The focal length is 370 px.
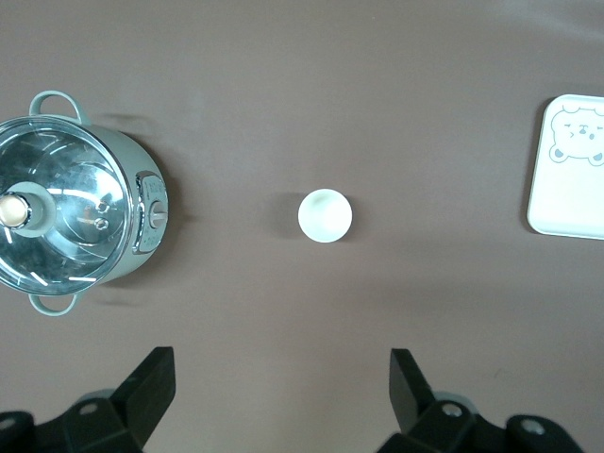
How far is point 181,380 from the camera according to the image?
652mm

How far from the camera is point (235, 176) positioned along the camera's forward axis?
609 millimetres

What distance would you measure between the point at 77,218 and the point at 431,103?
22.26 inches

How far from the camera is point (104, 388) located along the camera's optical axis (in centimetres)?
65.9

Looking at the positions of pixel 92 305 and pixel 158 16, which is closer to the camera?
pixel 158 16

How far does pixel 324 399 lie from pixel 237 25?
0.65 meters

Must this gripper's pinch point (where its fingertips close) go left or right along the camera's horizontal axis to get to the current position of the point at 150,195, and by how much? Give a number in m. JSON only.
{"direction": "left", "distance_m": 0.209}

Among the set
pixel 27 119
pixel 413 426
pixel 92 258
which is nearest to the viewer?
pixel 413 426

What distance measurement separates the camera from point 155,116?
1.973ft

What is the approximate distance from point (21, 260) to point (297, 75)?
49.2 cm

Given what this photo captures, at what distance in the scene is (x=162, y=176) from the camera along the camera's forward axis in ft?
1.91

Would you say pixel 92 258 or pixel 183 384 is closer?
pixel 92 258

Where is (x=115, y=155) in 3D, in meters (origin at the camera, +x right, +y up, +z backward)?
(-0.252, 0.100, -0.483)

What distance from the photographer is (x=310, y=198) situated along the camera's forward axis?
52.6cm

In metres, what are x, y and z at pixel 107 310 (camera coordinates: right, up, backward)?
(-0.350, -0.142, -0.642)

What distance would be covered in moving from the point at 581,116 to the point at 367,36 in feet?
1.19

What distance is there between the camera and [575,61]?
22.47 inches

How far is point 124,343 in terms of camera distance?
64.8cm

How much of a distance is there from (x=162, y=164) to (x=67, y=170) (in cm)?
14.0

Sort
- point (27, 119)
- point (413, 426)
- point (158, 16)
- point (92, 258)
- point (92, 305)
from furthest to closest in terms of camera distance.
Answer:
point (92, 305)
point (158, 16)
point (92, 258)
point (27, 119)
point (413, 426)

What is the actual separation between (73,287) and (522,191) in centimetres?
70.0

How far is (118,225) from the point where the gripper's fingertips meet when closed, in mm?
433

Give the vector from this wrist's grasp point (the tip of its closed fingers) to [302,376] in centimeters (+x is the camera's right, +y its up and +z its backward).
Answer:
(0.6, -19.4, -47.9)

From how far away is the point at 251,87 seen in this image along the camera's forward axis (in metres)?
0.59

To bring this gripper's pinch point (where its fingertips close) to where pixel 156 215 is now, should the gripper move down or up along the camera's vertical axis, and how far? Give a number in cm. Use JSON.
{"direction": "up", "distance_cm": 8.4}

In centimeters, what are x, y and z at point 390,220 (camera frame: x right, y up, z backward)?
(14.2, 1.7, -60.8)

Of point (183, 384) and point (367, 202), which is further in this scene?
point (183, 384)
